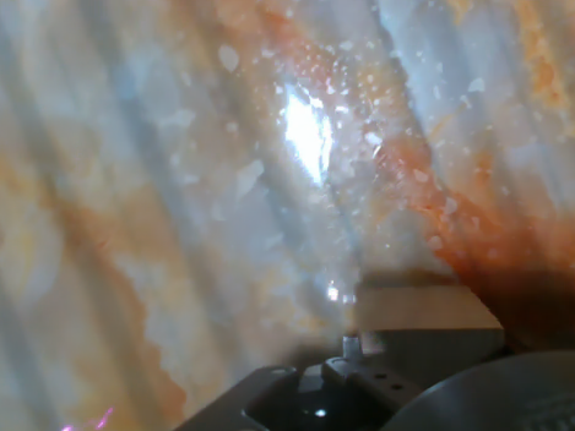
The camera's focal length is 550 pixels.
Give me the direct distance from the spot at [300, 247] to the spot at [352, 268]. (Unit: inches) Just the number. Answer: 1.0
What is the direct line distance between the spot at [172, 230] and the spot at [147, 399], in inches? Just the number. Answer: 3.0
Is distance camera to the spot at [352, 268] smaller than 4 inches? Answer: no
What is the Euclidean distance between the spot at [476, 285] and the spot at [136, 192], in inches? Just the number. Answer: 6.2
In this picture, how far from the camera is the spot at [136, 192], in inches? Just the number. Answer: 10.0
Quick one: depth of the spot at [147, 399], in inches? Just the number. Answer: 10.1
